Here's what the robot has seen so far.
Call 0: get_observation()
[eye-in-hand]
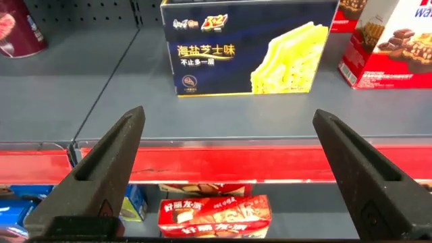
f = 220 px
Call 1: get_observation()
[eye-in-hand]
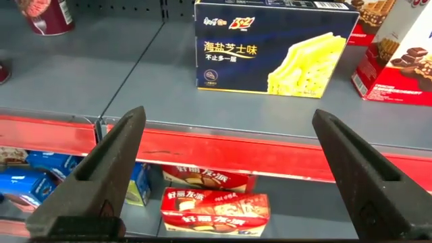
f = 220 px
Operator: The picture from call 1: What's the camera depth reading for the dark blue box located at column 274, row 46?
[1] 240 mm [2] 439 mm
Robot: 1
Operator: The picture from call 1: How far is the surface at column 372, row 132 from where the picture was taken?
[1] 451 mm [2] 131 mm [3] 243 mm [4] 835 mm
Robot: 3
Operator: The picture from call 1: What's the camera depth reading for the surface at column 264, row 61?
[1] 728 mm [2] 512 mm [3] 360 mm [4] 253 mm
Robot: 4
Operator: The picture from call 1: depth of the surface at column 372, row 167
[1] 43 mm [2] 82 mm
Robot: 2
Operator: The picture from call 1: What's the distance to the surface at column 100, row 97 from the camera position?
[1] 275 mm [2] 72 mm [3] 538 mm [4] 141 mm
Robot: 1
